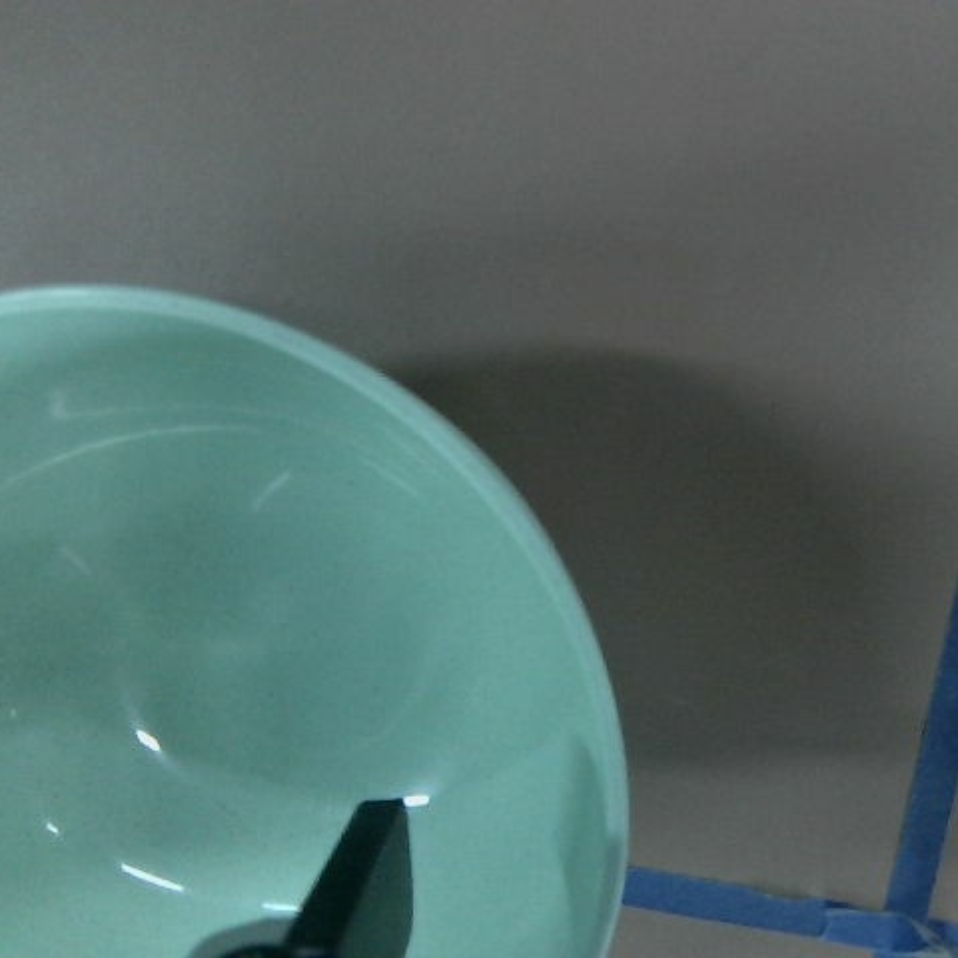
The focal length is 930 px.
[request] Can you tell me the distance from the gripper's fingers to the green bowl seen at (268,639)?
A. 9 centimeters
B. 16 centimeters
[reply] A.
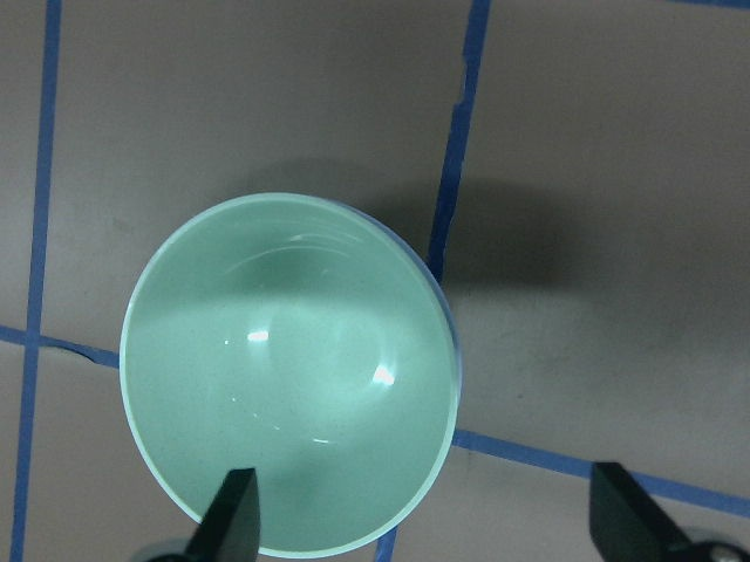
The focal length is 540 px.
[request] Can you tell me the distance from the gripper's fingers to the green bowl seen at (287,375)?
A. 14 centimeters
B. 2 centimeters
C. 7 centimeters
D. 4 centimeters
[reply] A.
